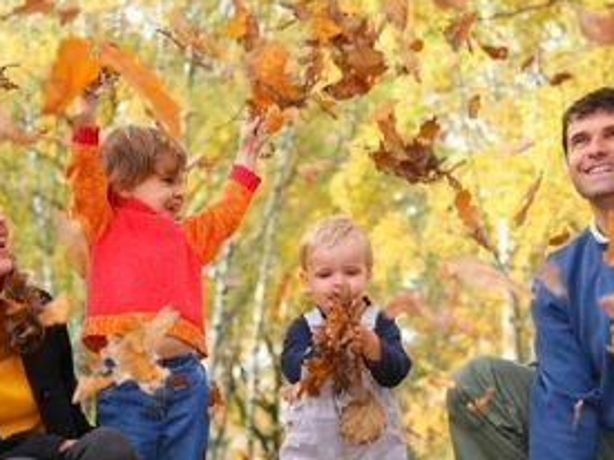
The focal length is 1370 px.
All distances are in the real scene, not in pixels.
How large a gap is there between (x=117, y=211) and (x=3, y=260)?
0.64 meters

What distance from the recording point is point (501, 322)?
75.0ft

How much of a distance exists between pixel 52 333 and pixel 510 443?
1343 mm

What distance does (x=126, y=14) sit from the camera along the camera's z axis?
17992 millimetres

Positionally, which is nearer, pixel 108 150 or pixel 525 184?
pixel 108 150

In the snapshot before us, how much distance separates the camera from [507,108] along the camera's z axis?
17434 mm

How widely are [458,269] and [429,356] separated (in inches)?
917

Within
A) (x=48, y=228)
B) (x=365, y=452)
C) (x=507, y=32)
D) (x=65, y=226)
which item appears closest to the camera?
(x=65, y=226)

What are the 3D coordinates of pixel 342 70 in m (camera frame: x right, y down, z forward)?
(0.11, -0.51, 4.38)

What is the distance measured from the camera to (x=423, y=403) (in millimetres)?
22822

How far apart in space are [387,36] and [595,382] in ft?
37.1

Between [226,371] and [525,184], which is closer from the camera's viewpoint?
[525,184]

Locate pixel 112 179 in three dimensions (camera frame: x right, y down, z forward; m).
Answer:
(-0.63, -0.16, 4.49)

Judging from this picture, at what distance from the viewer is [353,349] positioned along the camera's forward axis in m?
4.01

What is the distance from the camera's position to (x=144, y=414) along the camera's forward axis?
4211 millimetres

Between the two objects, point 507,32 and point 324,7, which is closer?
point 324,7

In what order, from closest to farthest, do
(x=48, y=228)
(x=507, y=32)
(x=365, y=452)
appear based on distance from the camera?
(x=365, y=452) → (x=507, y=32) → (x=48, y=228)

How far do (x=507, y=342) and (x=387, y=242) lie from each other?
2273 mm

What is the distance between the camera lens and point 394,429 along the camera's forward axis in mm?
4158

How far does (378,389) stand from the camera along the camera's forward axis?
4190mm

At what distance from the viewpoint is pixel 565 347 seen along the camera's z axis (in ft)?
11.8

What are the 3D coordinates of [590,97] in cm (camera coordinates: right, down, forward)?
(76, -35, 363)

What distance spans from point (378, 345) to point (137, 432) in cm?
81
